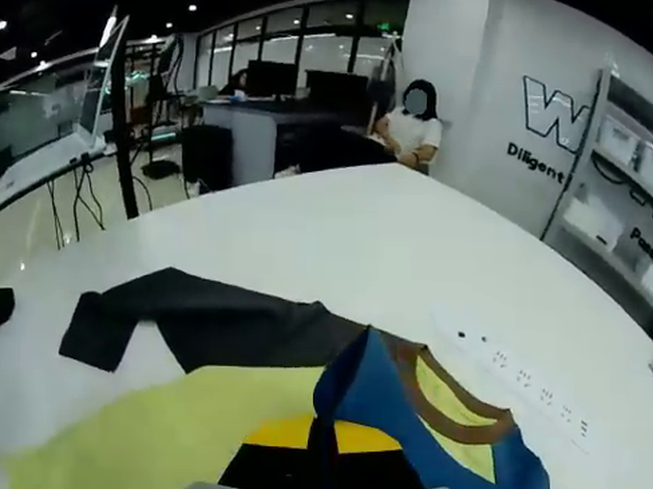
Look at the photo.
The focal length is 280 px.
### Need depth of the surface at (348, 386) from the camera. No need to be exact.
I'd say 11 cm.

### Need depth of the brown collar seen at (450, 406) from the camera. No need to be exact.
I'd say 21 cm.

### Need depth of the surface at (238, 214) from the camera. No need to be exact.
I'd say 45 cm.

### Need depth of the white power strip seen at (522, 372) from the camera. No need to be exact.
I'd say 26 cm.

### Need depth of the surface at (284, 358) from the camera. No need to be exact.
I'd say 24 cm.

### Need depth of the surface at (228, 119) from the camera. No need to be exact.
I'd say 210 cm.

